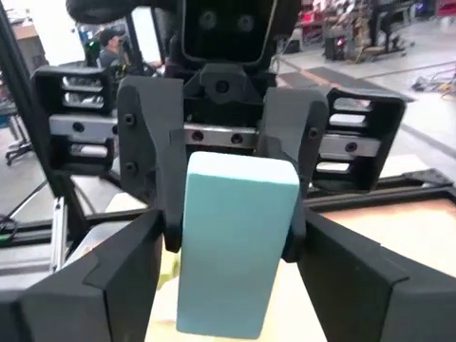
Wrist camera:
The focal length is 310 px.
Quick one: fingertip distance to the teal block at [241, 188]?
3.3cm.
